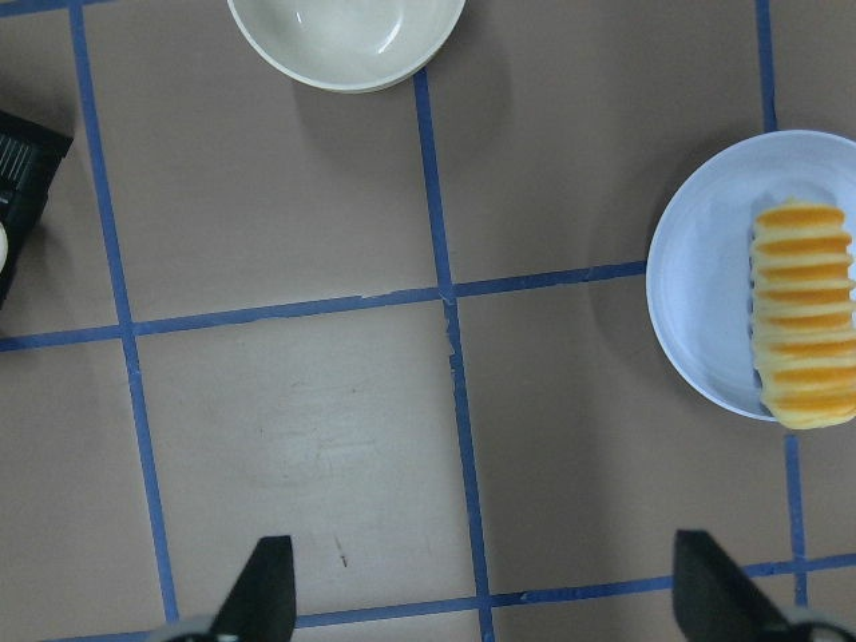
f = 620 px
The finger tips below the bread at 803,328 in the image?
yes
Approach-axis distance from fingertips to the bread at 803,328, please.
0.247m
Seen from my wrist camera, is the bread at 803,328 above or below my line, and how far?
up 0.027m
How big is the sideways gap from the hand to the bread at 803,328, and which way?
right 0.226m
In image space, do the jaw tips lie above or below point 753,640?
above
